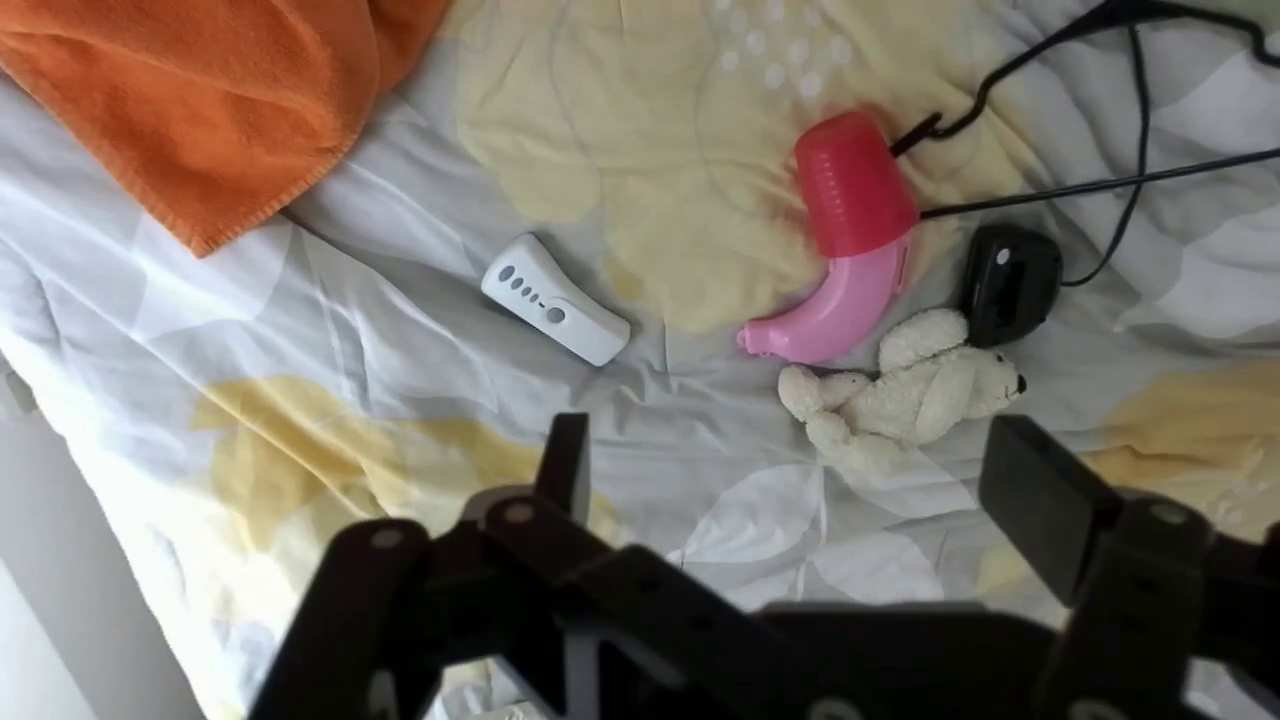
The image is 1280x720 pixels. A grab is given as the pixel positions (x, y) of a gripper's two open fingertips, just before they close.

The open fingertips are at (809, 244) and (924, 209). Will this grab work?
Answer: Yes

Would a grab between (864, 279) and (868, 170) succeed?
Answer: No

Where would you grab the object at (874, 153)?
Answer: [[803, 210], [922, 213]]

